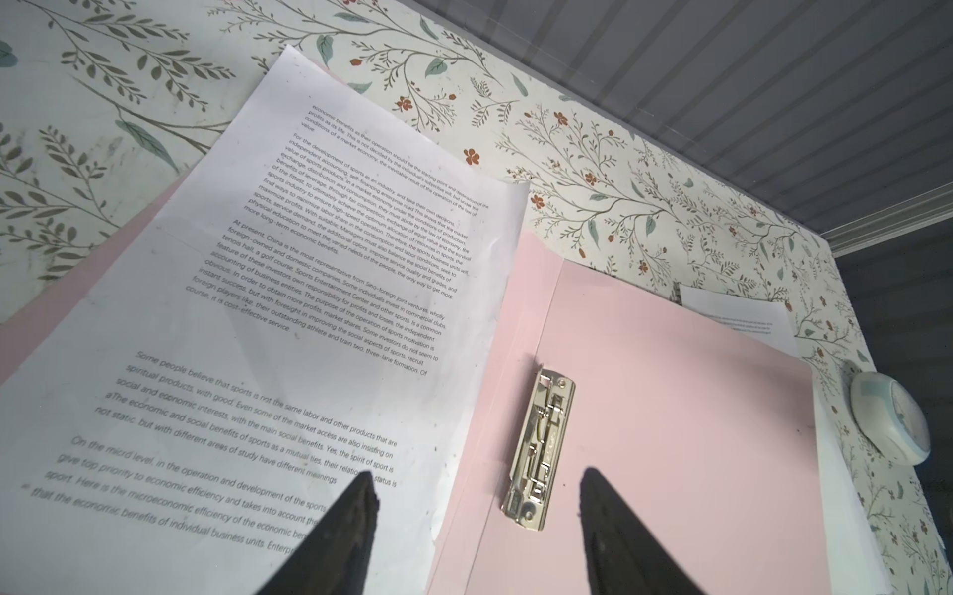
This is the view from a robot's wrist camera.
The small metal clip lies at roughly 241 mm from the camera.
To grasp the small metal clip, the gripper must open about 29 mm.
